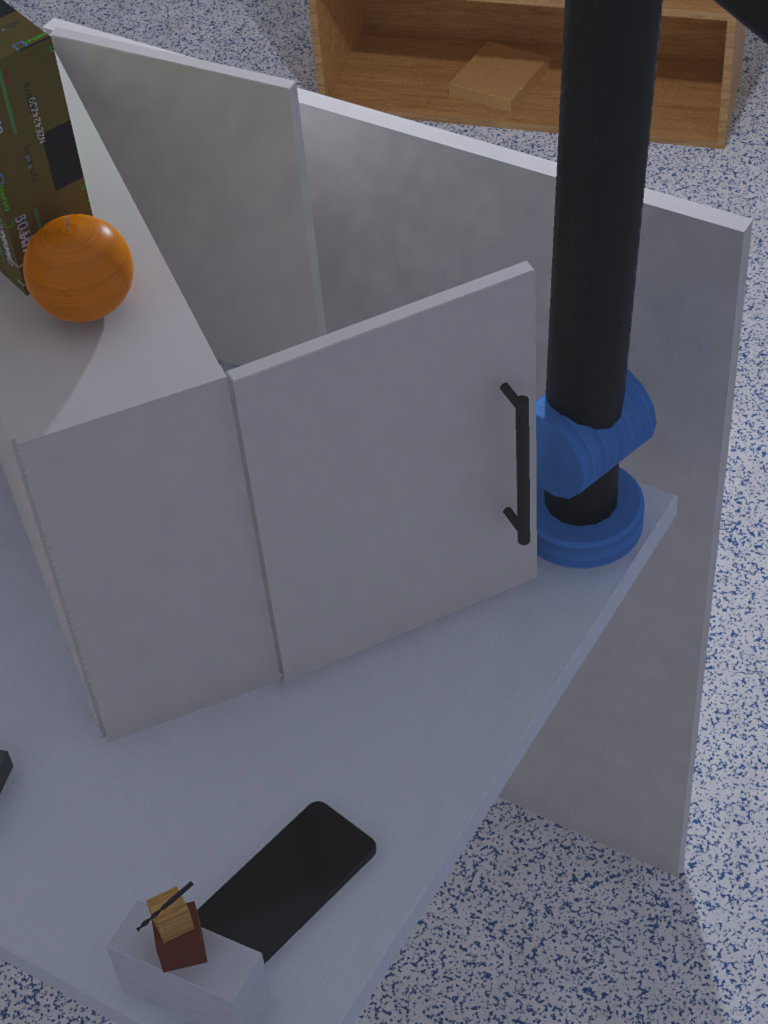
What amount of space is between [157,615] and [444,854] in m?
0.30

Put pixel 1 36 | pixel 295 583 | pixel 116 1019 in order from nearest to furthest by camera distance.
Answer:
pixel 1 36
pixel 116 1019
pixel 295 583

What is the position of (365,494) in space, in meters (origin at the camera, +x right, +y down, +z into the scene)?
(-0.015, -0.014, 1.442)

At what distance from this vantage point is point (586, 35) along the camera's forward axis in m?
1.24

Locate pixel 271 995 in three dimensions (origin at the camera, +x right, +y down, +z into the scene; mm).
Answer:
(-86, 369, 1356)

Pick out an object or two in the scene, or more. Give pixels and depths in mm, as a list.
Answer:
- cube [171, 916]: 1268 mm

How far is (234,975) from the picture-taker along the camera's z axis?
1.30 metres

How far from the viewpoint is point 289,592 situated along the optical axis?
1.48 metres

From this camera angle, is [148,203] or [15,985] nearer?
[148,203]

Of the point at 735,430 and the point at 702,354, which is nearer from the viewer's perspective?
the point at 702,354

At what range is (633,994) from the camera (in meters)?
2.20

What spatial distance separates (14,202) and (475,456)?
1.389ft

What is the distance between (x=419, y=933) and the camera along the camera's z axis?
2.28 meters

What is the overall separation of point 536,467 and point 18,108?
21.92 inches

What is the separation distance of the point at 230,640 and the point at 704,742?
1.12 m

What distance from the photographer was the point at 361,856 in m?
1.43

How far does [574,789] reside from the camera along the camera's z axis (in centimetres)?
229.5

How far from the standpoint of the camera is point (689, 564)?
6.144ft
